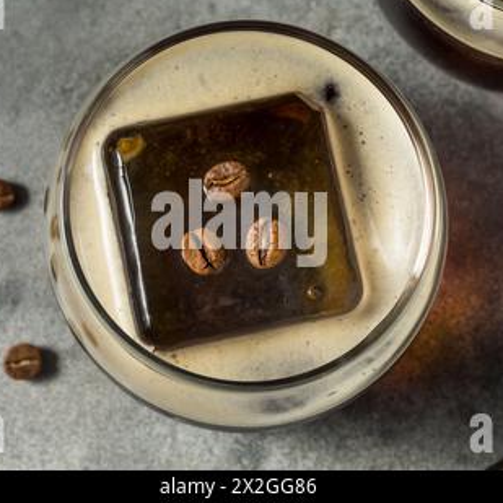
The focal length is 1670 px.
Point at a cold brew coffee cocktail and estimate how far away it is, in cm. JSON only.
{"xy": [244, 225], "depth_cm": 36.1}
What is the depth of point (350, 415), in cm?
41.0
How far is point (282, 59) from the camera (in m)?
0.370
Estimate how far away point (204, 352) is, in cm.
36.5
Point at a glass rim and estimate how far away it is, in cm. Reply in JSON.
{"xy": [425, 244], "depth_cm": 36.9}
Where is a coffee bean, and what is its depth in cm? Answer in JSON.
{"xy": [264, 244], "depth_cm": 35.5}
